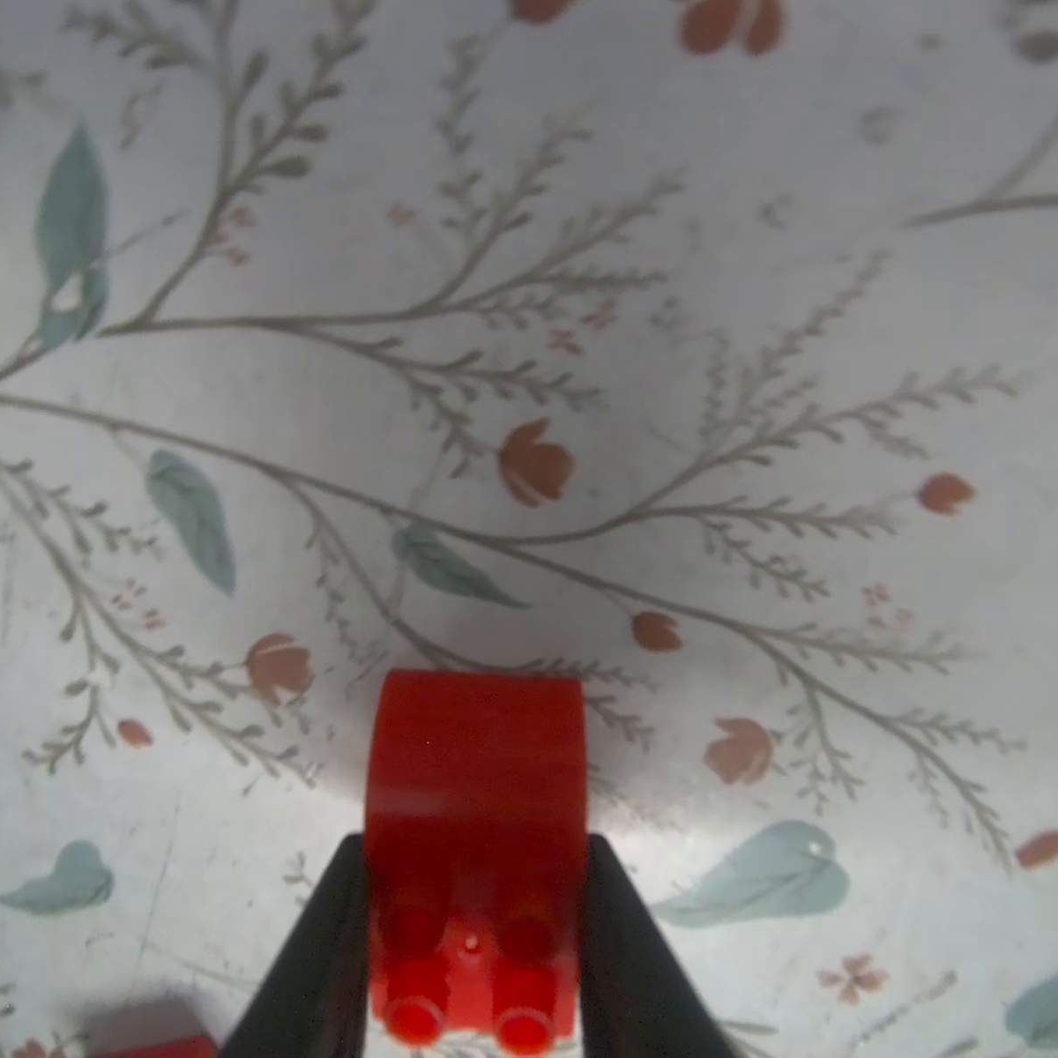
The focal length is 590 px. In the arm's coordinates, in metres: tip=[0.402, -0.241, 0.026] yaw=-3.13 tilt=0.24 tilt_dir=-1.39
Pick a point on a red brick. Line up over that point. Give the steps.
Red brick: at (476, 778)
Spot straight below the gripper: (468, 863)
Offset right in the picture ≈ 0.001 m
Offset up in the picture ≈ 0.019 m
Picture right, in the arm's axes = (cos(yaw), sin(yaw)) = (cos(-3.13), sin(-3.13)) = (-1.000, -0.012)
Picture up, in the arm's axes = (-sin(yaw), cos(yaw)) = (0.012, -1.000)
Move = offset right × picture right + offset up × picture up = 0.001 × (-1.000, -0.012) + 0.019 × (0.012, -1.000) = (-0.001, -0.019) m
Target = tip + move = (0.402, -0.241) + (-0.001, -0.019) = (0.401, -0.260) m
Distance to move = √((-0.001)² + (-0.019)²) = 0.019 m
Already lined up (within 0.02 m)? 0.019 < 0.02, so yes
